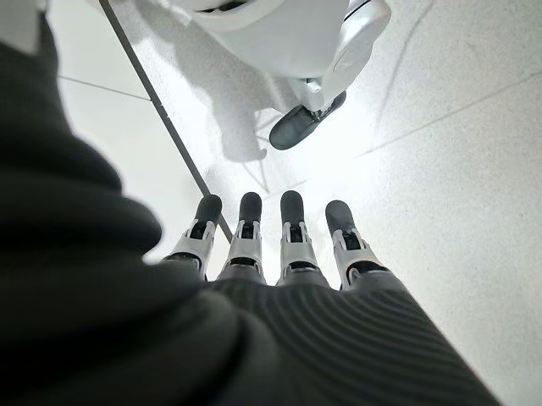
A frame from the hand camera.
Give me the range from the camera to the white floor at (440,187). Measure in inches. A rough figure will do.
About 20 in.
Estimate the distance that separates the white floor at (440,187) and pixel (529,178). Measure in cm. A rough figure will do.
About 16 cm.
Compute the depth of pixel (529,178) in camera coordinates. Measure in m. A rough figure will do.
About 0.48 m.
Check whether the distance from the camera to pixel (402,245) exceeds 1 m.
No.
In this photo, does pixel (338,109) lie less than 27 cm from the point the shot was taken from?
No.
